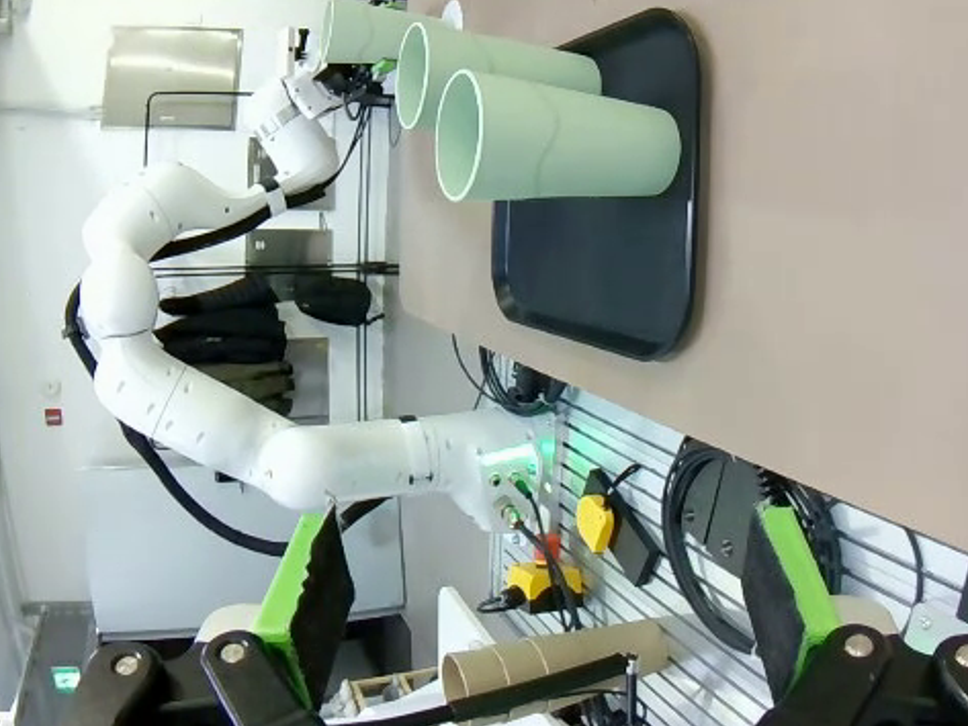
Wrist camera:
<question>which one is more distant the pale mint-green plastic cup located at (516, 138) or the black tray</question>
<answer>the black tray</answer>
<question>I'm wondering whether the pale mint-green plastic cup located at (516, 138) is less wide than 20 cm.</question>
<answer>yes</answer>
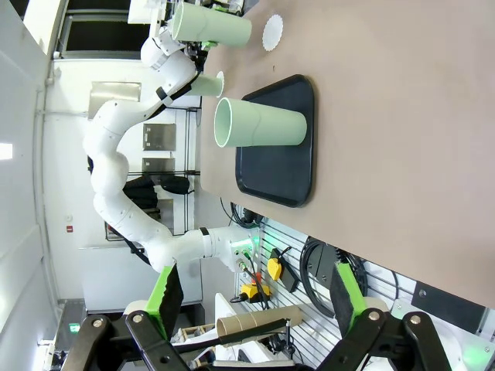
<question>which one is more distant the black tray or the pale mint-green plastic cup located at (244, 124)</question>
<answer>the black tray</answer>
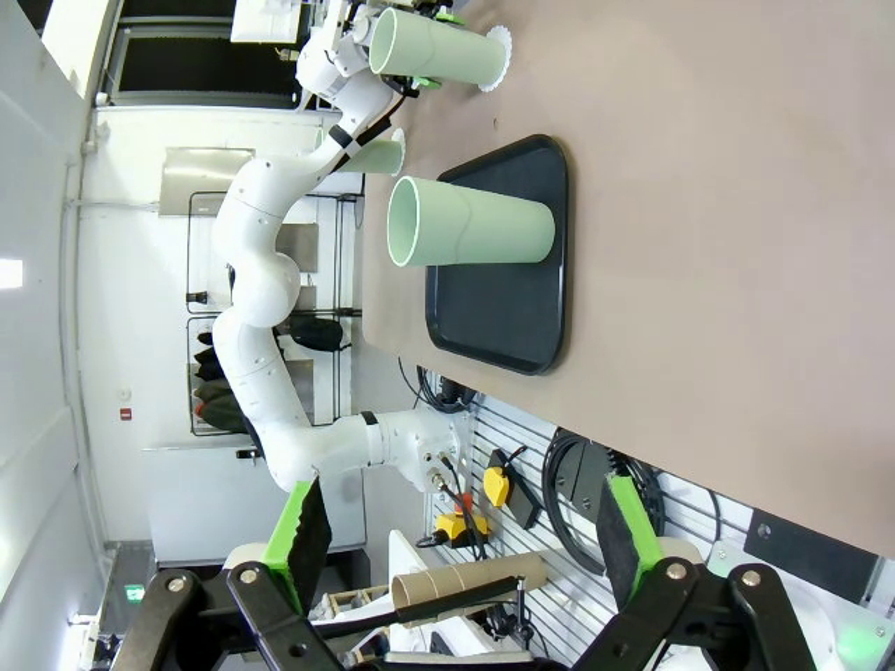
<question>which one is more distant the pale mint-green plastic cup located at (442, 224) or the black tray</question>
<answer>the black tray</answer>
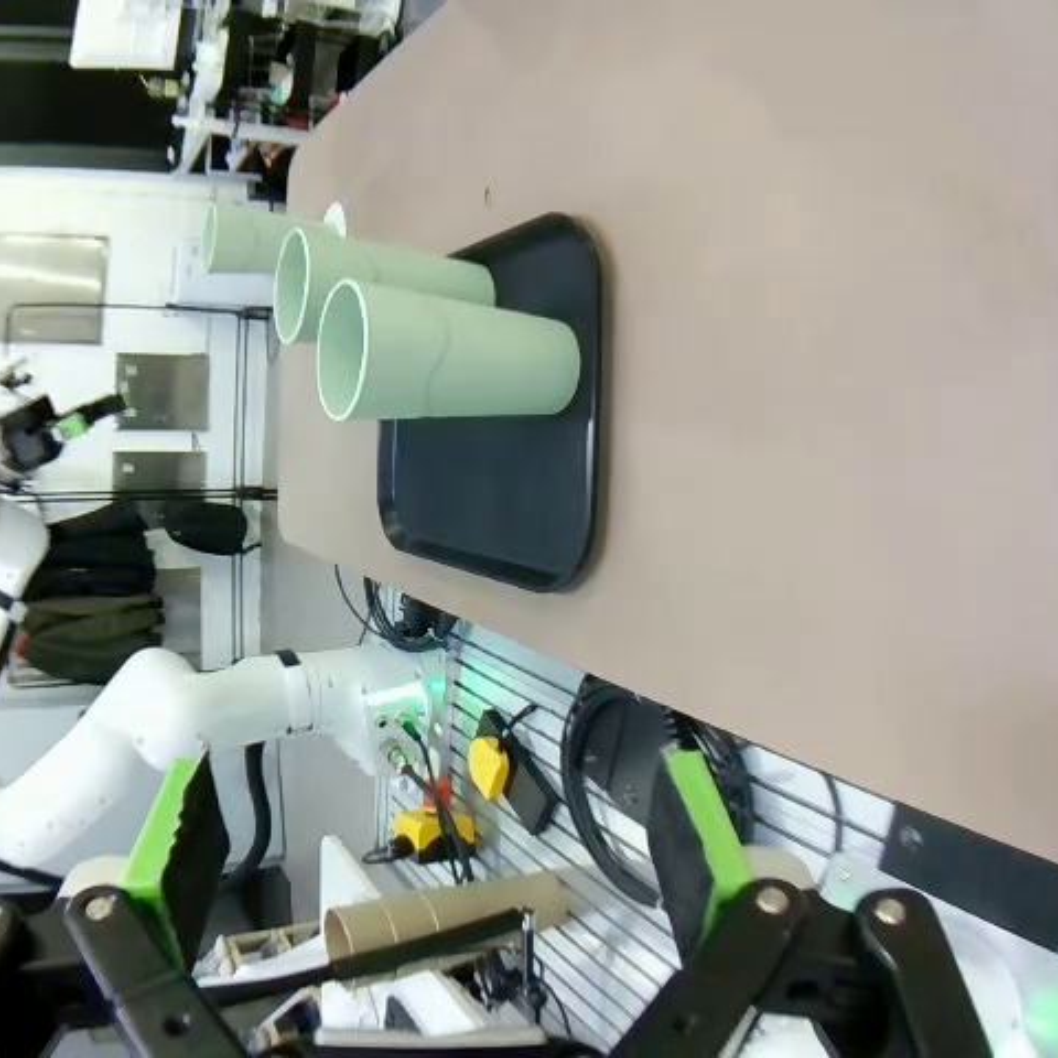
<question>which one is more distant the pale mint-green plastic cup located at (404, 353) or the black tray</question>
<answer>the black tray</answer>
